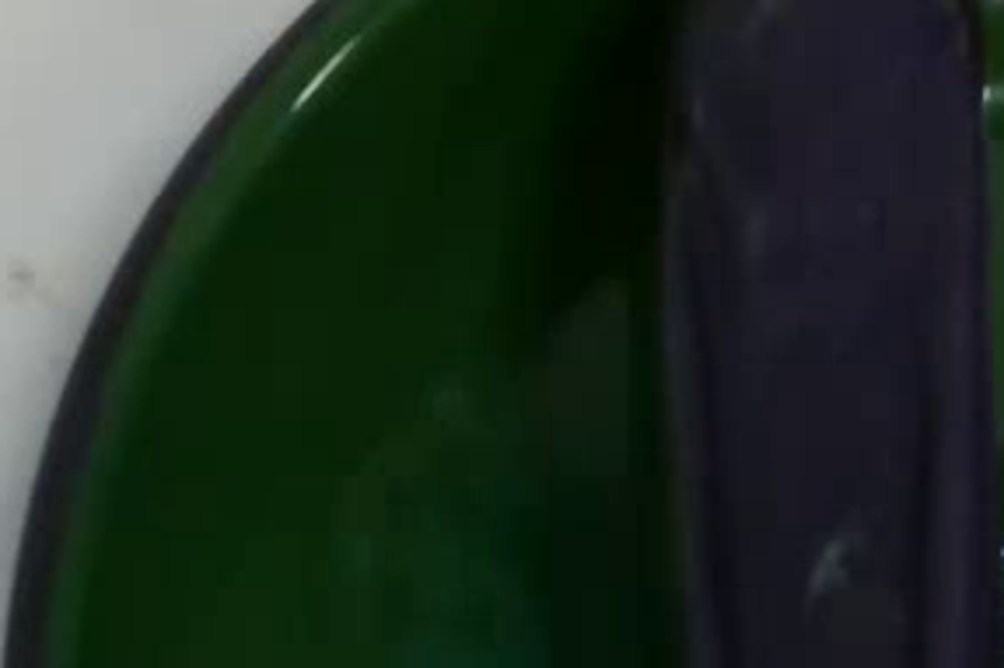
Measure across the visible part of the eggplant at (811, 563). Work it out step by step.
Actual size ≈ 3.2 cm
Edges: (683, 570), (998, 555)
Size in pixels = √((998 - 683)² + (570 - 555)²) = 315 px
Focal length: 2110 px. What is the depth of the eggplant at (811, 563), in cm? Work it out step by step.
Depth = focal length × actual size / size in pixels = 2110 × 3.2 / 315 = 21.4 cm
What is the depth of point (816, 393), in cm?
21.0
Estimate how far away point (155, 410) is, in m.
0.209
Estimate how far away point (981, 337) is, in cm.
21.4
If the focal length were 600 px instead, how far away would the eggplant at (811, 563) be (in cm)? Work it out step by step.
Depth = focal length × actual size / size in pixels = 600 × 3.2 / 315 = 6.1 cm
